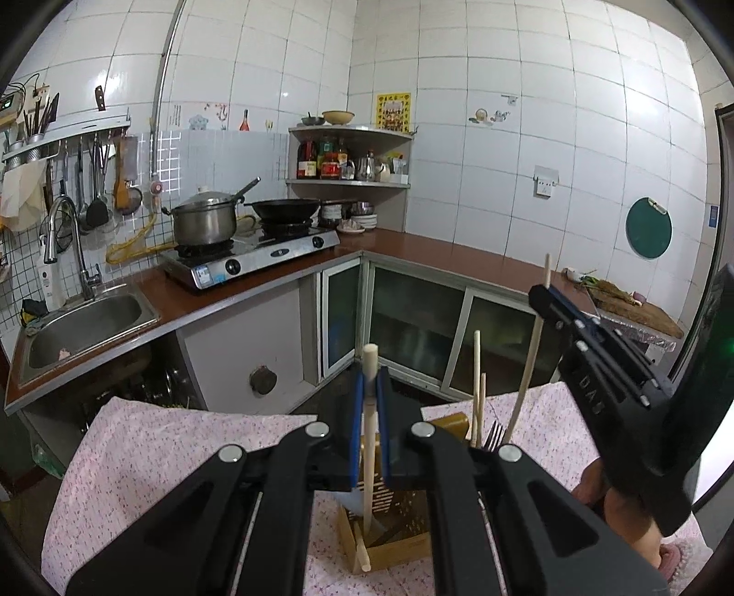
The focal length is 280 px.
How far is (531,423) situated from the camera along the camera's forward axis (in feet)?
1.340

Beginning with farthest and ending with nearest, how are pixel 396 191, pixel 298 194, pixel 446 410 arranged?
pixel 396 191
pixel 298 194
pixel 446 410

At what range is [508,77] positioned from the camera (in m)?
1.076

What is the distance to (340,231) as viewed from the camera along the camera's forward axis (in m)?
1.661

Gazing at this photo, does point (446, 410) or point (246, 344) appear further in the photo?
point (246, 344)

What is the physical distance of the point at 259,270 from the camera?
0.984 meters

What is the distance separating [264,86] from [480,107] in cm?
120.8

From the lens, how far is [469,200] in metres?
1.505

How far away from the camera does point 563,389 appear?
19.05 inches

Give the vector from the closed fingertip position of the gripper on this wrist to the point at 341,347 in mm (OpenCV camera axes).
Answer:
(-136, 204, 1329)

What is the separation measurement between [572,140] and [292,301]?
5.457 feet

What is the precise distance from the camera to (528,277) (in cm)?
117.2

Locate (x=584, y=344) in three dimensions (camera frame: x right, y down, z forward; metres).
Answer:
(0.109, 0.022, 0.110)

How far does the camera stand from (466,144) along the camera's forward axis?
1.383m

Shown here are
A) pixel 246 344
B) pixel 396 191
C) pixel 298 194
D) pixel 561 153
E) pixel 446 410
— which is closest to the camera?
pixel 446 410

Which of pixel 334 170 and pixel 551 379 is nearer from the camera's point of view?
pixel 551 379

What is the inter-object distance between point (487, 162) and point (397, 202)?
64.0 cm

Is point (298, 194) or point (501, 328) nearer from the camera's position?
point (501, 328)

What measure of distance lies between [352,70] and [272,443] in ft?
7.259

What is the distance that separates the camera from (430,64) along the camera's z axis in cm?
127.0

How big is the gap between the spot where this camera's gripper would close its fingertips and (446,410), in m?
0.381

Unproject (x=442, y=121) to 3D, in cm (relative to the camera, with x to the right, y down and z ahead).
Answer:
(44.9, -107.7, 139.9)

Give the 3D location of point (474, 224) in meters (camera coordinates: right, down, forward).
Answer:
(0.629, -0.451, 1.541)

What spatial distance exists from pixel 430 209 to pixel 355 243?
1.864 feet

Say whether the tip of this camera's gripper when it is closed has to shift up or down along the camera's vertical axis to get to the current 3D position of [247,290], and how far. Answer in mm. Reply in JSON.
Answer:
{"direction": "up", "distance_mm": 67}

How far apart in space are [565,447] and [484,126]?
1594 mm

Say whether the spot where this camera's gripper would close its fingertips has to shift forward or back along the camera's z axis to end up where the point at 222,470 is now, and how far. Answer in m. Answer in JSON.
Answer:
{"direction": "back", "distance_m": 0.078}
